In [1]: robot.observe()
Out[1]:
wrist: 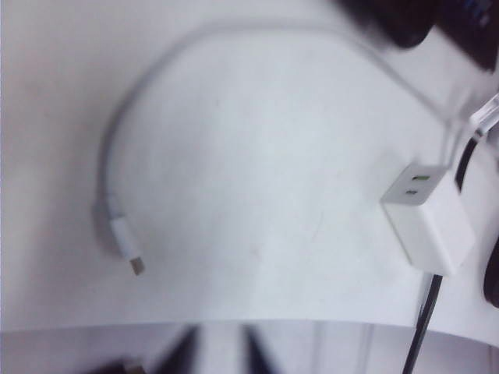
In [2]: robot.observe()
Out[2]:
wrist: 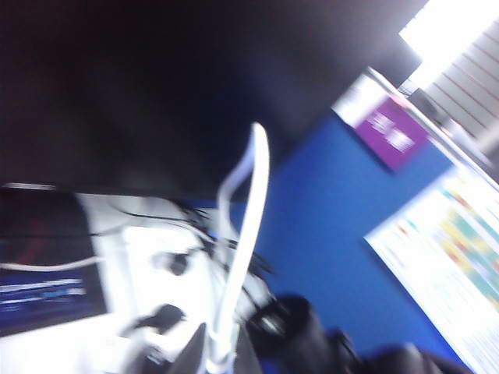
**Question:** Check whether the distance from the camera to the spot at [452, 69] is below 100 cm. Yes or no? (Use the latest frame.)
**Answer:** No.

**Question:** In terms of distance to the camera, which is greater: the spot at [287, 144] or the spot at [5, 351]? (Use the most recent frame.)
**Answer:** The spot at [287, 144].

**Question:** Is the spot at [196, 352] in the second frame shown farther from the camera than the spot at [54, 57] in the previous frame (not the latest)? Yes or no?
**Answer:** No.

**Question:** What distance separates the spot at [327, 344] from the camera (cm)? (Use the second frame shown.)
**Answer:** 24.0 cm.

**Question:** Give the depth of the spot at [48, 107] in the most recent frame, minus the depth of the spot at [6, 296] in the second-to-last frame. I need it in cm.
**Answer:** 12.5 cm.

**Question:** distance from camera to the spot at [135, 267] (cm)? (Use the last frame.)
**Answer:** 48.1 cm.

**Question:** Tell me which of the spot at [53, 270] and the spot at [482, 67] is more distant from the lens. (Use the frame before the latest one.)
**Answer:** The spot at [482, 67].

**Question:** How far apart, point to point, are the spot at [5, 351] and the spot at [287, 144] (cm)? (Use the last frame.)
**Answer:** 38.2 cm.

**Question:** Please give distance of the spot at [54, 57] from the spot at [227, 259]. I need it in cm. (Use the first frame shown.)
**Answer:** 11.9 cm.

